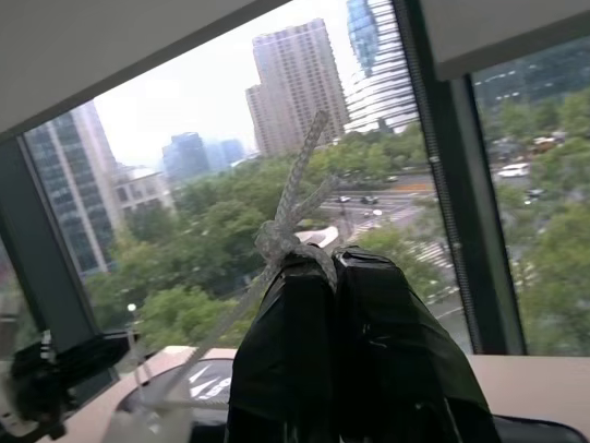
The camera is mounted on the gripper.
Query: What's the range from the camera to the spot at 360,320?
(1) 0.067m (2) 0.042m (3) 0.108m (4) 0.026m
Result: 1
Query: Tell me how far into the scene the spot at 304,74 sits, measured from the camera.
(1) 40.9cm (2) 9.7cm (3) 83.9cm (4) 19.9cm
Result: 3
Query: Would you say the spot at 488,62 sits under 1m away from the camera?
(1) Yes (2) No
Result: 1
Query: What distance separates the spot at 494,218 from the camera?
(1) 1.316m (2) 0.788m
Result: 2
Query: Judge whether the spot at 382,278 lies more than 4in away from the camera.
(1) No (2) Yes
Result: 1
